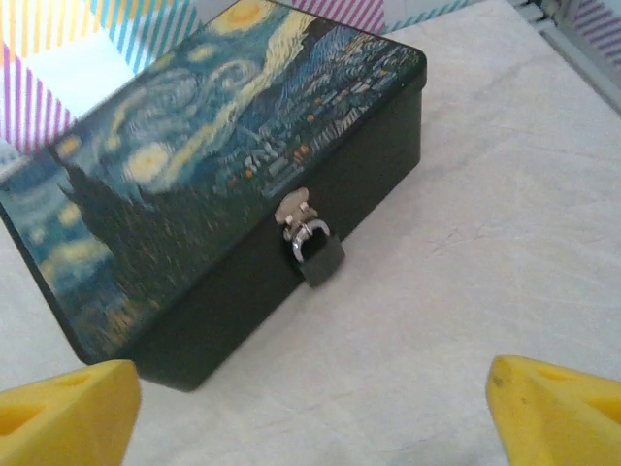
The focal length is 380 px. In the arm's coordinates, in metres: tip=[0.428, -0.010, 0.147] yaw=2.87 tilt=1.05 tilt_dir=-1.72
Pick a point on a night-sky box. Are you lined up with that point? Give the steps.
Night-sky box: pixel (184, 165)
Going straight down, the gripper lands at: (364, 434)
Gap right in the image ~ -0.084 m
Gap up in the image ~ 0.131 m
Image right, in the arm's axes = (cos(yaw), sin(yaw)) = (cos(2.87), sin(2.87)) = (-0.963, 0.268)
Image up, in the arm's axes = (-sin(yaw), cos(yaw)) = (-0.268, -0.963)
Move = gap right * image right + gap up * image up = -0.084 * (-0.963, 0.268) + 0.131 * (-0.268, -0.963) = (0.046, -0.149) m
Target = tip + move = (0.428, -0.010) + (0.046, -0.149) = (0.474, -0.159) m
Length of the move = sqrt(0.046**2 + (-0.149)**2) = 0.156 m
Lined up (within 0.02 m)? 0.156 >= 0.02, so no
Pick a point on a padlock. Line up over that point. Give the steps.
Padlock: pixel (319, 256)
Going straight down, the gripper lands at: (364, 434)
Gap right in the image ~ -0.017 m
Gap up in the image ~ 0.093 m
Image right, in the arm's axes = (cos(yaw), sin(yaw)) = (cos(2.87), sin(2.87)) = (-0.963, 0.268)
Image up, in the arm's axes = (-sin(yaw), cos(yaw)) = (-0.268, -0.963)
Move = gap right * image right + gap up * image up = -0.017 * (-0.963, 0.268) + 0.093 * (-0.268, -0.963) = (-0.009, -0.094) m
Target = tip + move = (0.428, -0.010) + (-0.009, -0.094) = (0.419, -0.104) m
Length of the move = sqrt((-0.009)**2 + (-0.094)**2) = 0.094 m
Lined up before moving (within 0.02 m)? 0.094 >= 0.02, so no
